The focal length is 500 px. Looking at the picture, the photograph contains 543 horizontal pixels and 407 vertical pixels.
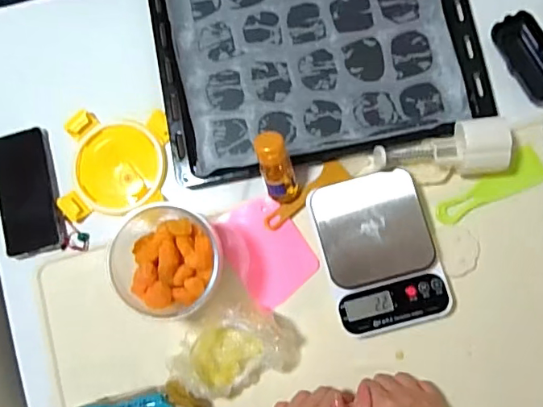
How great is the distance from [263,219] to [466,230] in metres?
0.243

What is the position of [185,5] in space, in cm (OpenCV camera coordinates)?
(-11.4, -26.2, 66.3)

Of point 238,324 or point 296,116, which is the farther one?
point 296,116

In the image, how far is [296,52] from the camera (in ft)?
2.132

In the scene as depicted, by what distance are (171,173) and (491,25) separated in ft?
1.423

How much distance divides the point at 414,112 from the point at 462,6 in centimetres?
14.3

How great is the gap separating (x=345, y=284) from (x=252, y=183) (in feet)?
0.561

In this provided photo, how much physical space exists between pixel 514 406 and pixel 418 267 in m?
0.195

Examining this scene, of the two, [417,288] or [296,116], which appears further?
[296,116]

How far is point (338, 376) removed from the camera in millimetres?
584

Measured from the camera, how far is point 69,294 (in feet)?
2.063

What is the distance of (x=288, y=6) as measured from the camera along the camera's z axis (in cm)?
65.9

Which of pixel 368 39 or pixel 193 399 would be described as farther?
pixel 368 39

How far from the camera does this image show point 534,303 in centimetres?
58.5

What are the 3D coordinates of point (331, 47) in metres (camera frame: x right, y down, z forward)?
(0.077, -0.200, 0.647)

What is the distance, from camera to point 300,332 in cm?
59.9

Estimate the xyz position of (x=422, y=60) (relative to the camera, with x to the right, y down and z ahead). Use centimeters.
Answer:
(18.9, -17.8, 63.1)

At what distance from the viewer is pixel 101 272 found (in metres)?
0.637

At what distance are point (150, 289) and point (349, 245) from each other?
262 millimetres

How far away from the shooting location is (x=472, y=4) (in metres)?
0.622

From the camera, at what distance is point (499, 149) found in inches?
21.74
